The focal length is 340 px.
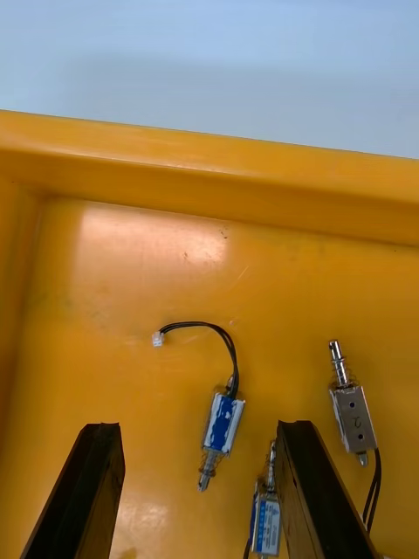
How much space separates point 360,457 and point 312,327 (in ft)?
0.218

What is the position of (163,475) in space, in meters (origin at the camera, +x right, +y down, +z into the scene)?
(-0.021, 0.112, 0.187)

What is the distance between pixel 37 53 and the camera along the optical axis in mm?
209

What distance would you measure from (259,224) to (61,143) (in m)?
0.105

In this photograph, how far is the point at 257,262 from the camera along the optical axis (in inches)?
7.33

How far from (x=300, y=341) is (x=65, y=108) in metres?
0.192

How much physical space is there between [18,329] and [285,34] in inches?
8.98

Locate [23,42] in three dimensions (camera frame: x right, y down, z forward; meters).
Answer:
(-0.111, -0.142, 0.210)

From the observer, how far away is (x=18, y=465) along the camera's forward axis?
0.197 metres

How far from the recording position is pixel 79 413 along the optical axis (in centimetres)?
19.3

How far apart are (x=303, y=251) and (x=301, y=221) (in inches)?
0.87

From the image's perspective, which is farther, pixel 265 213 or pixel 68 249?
pixel 68 249

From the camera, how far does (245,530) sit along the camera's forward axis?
181 millimetres

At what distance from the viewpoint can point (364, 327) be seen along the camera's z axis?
0.178 m

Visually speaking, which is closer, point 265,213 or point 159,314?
point 265,213

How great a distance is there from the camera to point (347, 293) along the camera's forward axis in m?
0.180

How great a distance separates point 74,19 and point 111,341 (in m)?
0.196

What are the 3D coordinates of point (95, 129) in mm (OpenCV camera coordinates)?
(-40, -53, 129)

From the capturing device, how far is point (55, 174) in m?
0.158

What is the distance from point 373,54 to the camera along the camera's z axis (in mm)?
187
